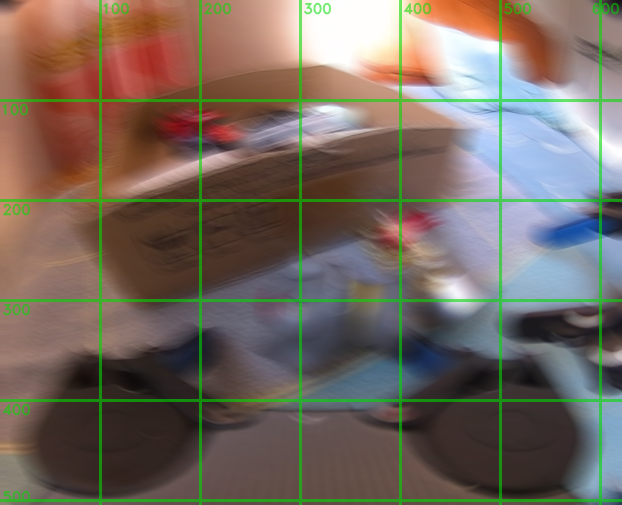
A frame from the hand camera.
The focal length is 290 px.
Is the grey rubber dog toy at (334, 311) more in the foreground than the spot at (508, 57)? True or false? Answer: True
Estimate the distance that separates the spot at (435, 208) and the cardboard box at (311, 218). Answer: 12.3 cm
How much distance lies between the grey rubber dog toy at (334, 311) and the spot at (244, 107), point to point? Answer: 31.4 cm
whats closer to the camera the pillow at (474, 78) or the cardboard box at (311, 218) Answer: The cardboard box
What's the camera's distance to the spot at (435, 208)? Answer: 22.7 cm
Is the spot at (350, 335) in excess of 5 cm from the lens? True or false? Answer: True
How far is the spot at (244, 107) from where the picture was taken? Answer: 32.3 cm
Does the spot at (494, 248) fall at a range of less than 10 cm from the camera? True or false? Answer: False
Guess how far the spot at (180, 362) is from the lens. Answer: 10.0 cm
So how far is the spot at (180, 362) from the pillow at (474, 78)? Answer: 121.5 cm
